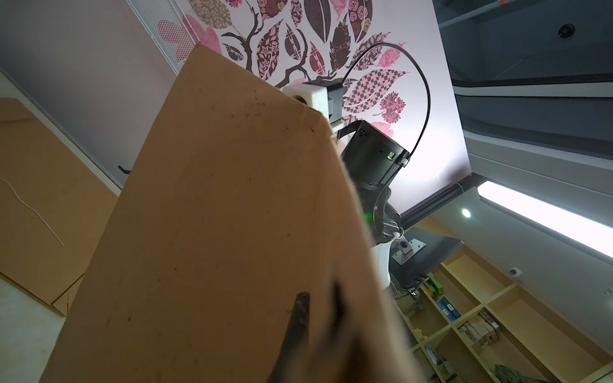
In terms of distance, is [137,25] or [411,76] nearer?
[137,25]

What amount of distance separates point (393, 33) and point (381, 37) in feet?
0.115

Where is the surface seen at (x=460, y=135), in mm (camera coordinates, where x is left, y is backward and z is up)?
(-503, -711, 150)

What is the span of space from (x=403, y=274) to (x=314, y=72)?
2.047 ft

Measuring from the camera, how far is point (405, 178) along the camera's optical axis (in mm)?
733

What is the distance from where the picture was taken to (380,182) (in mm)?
258

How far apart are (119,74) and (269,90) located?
0.594 meters

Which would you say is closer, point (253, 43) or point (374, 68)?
point (253, 43)

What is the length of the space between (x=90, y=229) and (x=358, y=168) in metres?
0.514

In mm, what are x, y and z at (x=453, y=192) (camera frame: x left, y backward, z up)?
(-511, -758, -29)

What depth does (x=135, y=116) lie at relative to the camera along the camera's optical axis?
21.04 inches

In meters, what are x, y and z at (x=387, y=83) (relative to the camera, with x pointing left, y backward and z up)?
(-0.227, -0.617, 0.272)

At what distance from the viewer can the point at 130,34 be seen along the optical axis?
0.477 m

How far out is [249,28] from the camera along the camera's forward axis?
0.519 meters

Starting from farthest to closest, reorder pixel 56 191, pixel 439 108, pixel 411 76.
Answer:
pixel 439 108 → pixel 411 76 → pixel 56 191

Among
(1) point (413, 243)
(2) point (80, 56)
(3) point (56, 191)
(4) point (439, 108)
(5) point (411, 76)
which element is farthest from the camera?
(1) point (413, 243)

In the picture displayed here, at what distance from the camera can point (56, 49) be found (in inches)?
18.20

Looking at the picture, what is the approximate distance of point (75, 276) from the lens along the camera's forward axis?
0.352 meters

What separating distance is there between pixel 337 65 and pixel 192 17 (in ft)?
1.188

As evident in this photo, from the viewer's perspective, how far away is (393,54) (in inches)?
23.32

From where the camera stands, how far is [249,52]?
21.04 inches

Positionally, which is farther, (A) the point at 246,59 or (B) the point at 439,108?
(B) the point at 439,108

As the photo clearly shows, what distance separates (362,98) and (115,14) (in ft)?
1.990
